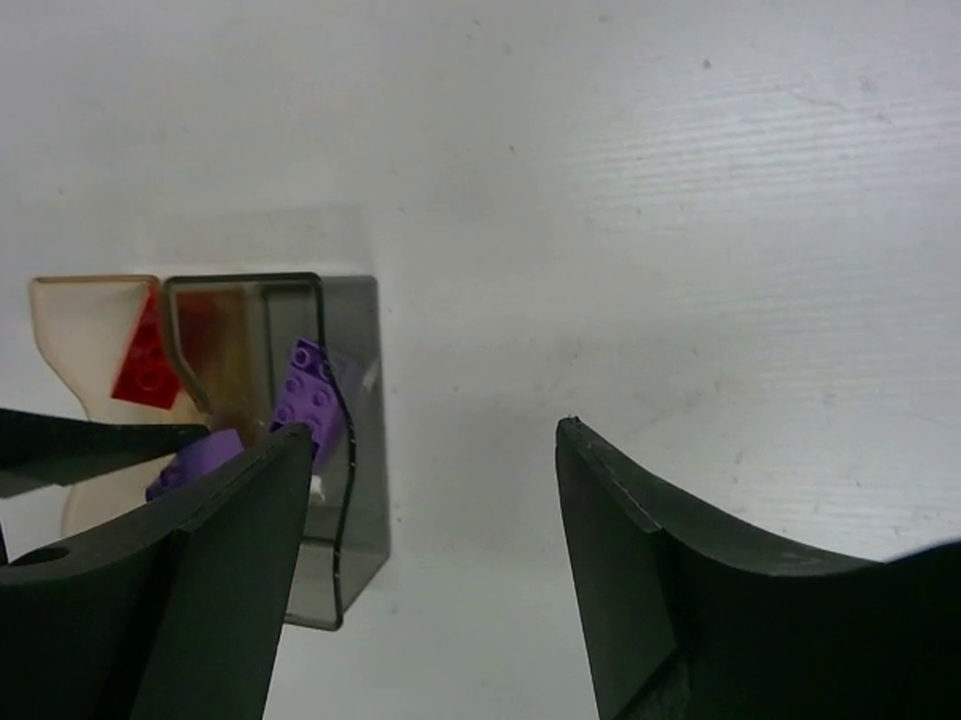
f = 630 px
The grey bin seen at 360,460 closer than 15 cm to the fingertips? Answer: No
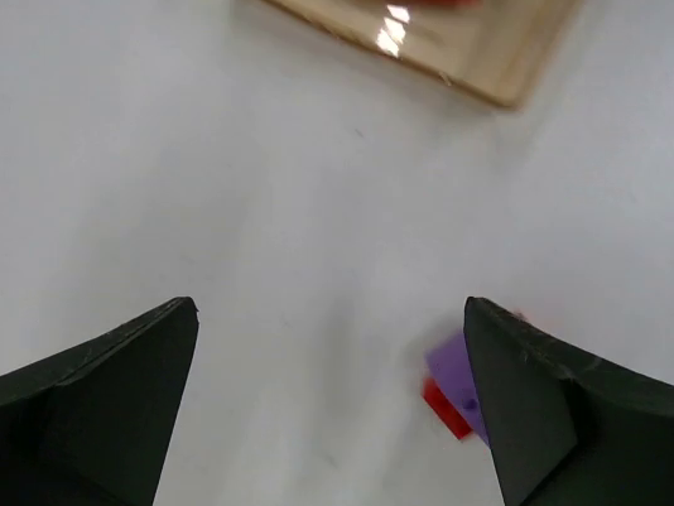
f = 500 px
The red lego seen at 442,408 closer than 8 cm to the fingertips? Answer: No
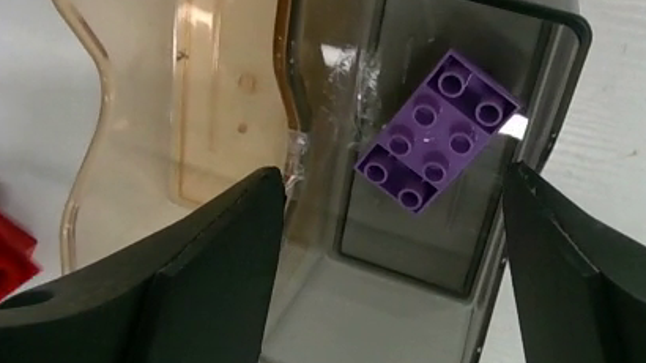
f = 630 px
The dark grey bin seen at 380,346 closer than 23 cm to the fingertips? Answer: Yes
